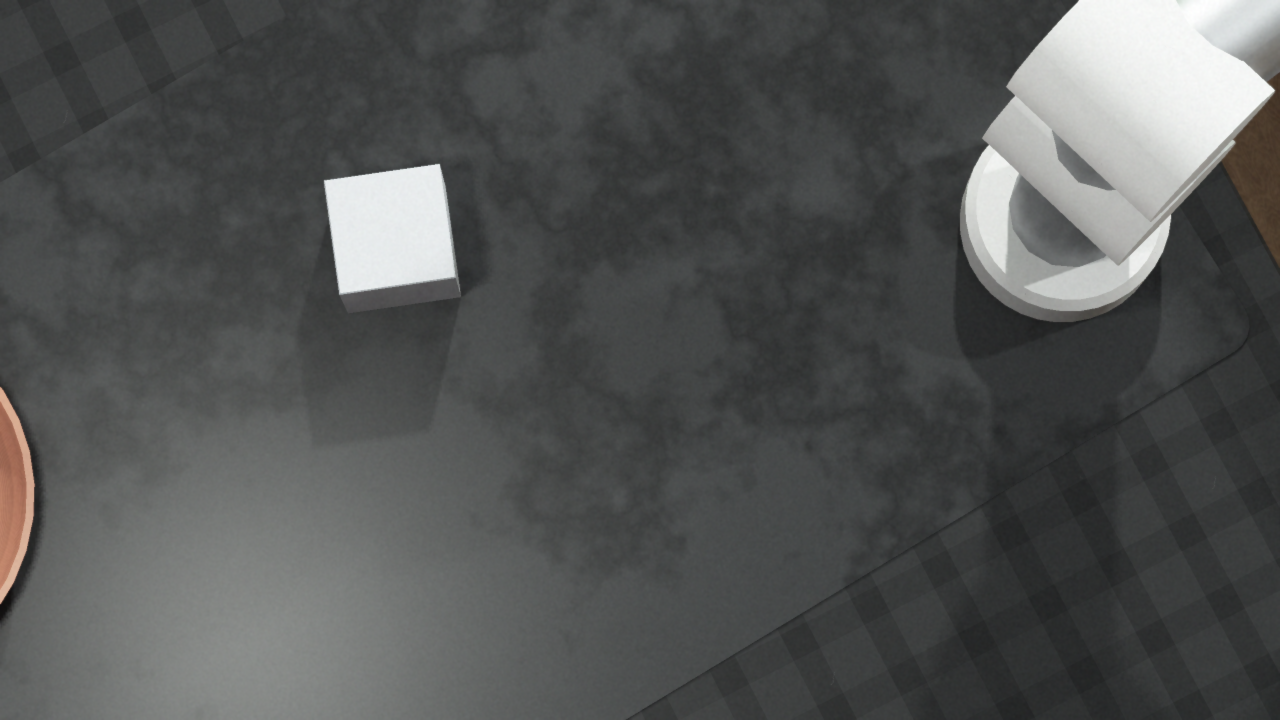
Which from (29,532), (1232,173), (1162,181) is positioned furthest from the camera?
(1232,173)

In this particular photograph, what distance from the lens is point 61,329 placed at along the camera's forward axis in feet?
5.055

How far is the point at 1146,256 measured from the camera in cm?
150.9

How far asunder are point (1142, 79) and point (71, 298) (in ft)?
1.587

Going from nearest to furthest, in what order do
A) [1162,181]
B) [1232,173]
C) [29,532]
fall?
[1162,181]
[29,532]
[1232,173]

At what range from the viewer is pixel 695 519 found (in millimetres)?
1529

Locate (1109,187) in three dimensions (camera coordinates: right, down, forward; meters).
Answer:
(0.167, -0.061, 1.352)

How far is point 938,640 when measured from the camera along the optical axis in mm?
1523

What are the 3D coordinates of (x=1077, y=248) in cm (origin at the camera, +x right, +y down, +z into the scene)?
(16.9, -4.3, 147.0)

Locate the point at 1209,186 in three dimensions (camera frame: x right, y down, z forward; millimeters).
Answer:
(232, -71, 1550)

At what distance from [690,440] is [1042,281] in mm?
155

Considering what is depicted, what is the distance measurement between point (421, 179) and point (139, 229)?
126 mm

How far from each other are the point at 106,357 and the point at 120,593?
0.314 feet

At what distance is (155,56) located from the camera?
5.114ft

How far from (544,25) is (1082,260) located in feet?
0.797

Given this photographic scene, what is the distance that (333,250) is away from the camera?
1499mm

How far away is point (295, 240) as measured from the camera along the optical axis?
60.87 inches

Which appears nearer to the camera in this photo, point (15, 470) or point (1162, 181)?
point (1162, 181)

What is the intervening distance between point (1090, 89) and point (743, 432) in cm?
30.0

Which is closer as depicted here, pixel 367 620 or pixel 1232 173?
pixel 367 620

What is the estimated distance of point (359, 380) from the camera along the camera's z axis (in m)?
1.537

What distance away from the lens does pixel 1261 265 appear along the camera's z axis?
1546 millimetres
